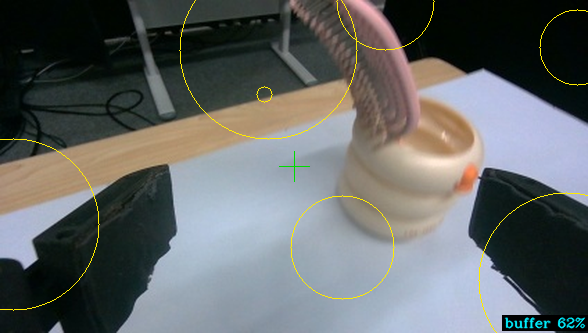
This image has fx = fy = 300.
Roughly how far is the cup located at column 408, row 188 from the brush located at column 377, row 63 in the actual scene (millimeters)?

96 mm.

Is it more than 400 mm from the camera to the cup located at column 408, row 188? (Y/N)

N.

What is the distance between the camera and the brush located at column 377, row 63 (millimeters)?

168 mm.

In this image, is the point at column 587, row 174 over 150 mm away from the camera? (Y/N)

Y.

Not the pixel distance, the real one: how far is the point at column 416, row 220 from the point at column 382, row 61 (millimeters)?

141 mm.

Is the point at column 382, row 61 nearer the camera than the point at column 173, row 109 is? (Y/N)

Y.

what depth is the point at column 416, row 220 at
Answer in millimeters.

247 mm.

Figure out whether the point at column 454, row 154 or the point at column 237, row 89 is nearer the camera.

The point at column 454, row 154.

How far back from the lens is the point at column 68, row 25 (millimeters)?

1270 mm.

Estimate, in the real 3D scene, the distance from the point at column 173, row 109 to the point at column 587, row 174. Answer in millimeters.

1355 mm.

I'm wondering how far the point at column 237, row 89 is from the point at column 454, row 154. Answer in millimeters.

1441 mm.

